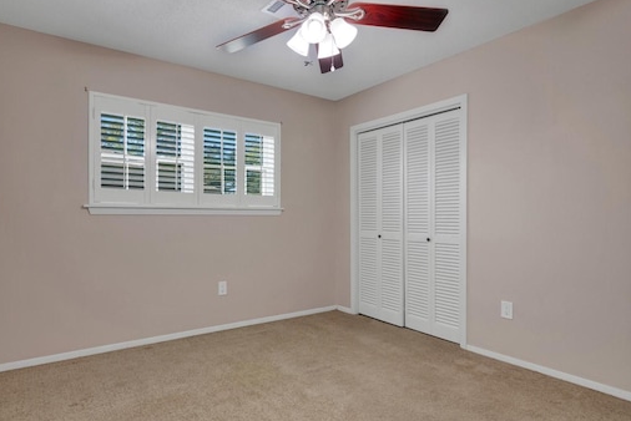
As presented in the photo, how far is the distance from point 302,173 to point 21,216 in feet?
8.56

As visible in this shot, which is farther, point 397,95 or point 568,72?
point 397,95

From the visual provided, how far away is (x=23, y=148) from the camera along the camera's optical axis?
104 inches

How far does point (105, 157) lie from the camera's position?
297 cm

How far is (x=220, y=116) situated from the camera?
364 cm

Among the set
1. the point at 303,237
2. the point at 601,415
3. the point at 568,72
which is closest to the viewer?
the point at 601,415

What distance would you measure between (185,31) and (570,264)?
3.12m

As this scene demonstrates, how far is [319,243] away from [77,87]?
277 centimetres

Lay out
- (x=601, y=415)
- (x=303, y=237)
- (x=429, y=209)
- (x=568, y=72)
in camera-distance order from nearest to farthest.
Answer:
1. (x=601, y=415)
2. (x=568, y=72)
3. (x=429, y=209)
4. (x=303, y=237)

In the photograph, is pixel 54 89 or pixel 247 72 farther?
pixel 247 72

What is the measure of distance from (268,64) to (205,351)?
2514 millimetres

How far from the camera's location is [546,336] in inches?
110

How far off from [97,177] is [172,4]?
1.42 metres

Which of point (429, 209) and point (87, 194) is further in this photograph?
point (429, 209)

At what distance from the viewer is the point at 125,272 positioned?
306 cm

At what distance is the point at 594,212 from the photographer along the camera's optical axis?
8.54 ft

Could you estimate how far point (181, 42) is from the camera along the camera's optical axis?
9.74 feet

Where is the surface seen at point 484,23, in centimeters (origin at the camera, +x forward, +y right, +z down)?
(285, 117, -131)

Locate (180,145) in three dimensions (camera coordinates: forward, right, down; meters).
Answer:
(3.37, -1.21, -0.58)

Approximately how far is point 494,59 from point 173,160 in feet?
8.90

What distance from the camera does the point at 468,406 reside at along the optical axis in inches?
88.8

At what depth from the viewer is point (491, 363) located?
2.96 metres

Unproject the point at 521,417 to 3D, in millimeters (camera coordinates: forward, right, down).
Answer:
(2154, 1100, 1117)
